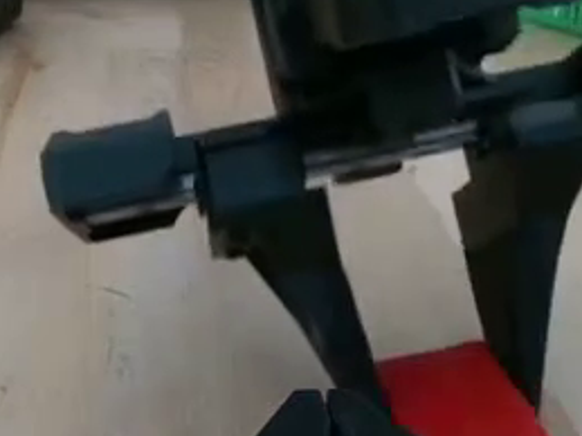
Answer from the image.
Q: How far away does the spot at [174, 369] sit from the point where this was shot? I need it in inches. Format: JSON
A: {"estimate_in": 8.7}
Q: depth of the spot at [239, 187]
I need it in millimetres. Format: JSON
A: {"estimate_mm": 182}
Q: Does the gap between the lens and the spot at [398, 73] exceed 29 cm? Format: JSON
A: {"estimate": false}
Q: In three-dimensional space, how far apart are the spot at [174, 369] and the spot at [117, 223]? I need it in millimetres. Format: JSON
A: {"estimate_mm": 60}
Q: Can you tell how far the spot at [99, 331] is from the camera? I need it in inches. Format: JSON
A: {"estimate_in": 9.3}
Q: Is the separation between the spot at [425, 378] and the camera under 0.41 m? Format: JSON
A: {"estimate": true}
